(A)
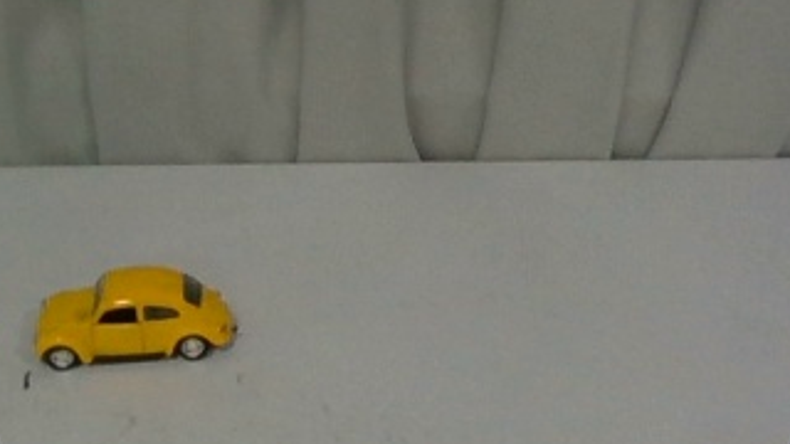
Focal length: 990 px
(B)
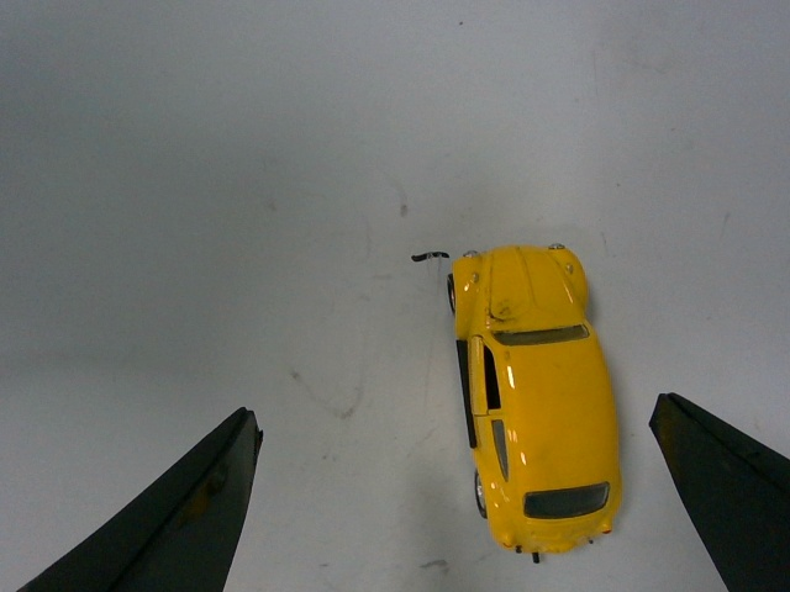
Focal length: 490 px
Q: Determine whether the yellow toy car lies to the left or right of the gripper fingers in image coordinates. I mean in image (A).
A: left
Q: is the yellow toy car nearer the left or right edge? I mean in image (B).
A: right
